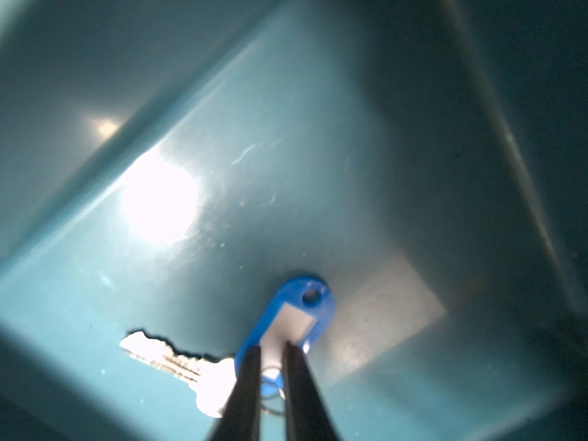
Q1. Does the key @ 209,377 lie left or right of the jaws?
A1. left

